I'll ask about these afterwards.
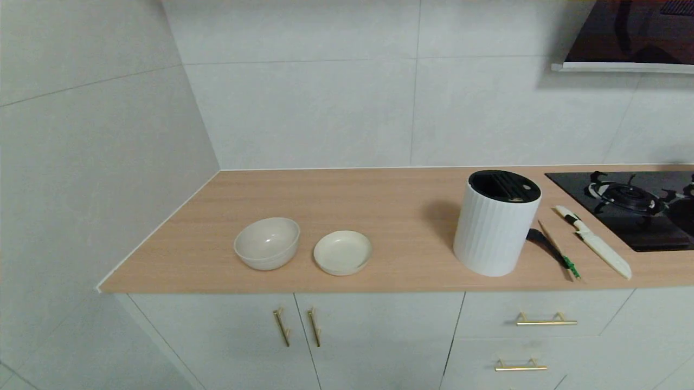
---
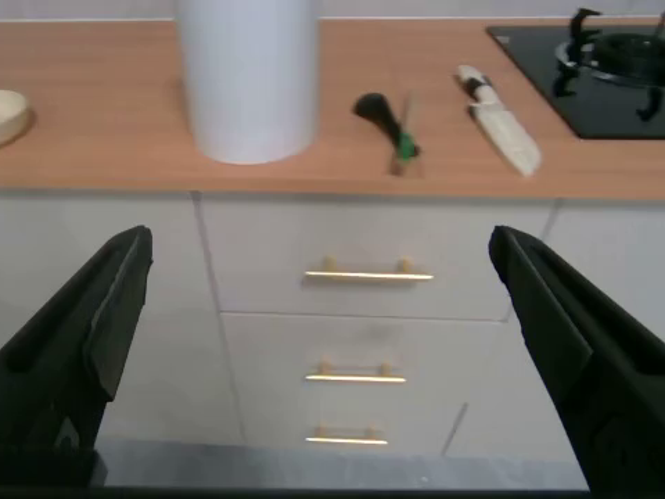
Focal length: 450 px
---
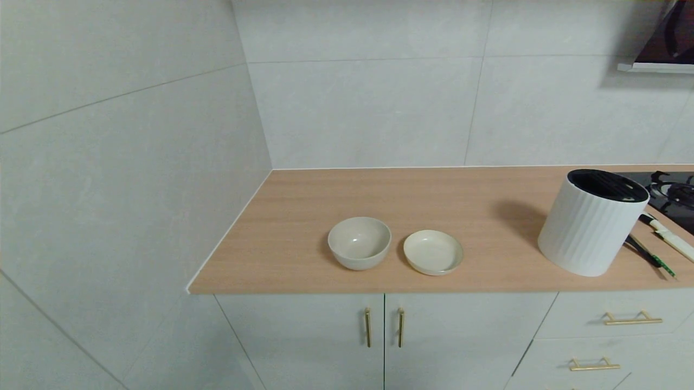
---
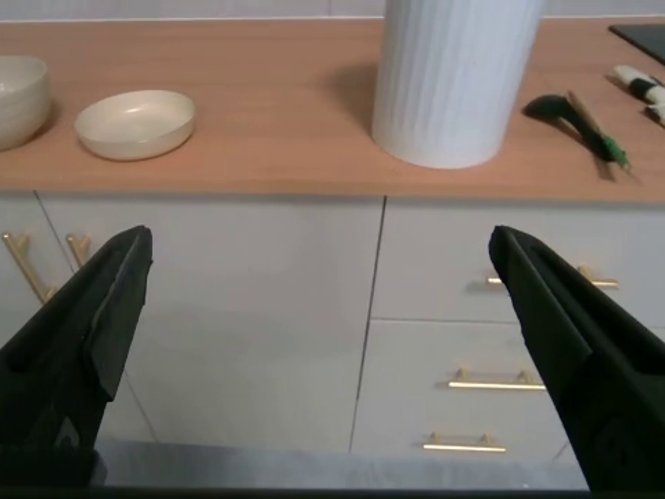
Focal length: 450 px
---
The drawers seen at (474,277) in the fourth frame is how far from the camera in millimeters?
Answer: 577
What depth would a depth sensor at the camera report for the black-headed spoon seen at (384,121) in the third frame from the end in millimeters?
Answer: 532
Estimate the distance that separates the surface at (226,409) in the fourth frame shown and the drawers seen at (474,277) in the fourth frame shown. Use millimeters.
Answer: 549
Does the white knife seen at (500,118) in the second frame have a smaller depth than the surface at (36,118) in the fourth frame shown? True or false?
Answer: false
